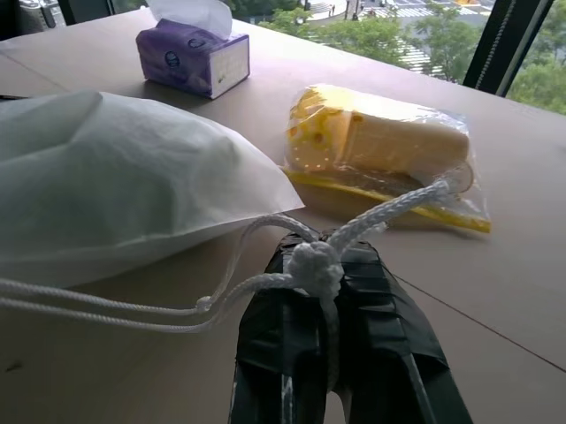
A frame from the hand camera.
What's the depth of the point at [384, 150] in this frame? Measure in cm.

approximately 32.9 centimetres

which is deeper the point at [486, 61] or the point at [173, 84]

the point at [486, 61]

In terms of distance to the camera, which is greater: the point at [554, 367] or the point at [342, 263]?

the point at [554, 367]

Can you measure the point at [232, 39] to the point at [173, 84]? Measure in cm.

approximately 10.2 centimetres

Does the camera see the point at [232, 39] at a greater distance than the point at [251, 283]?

yep

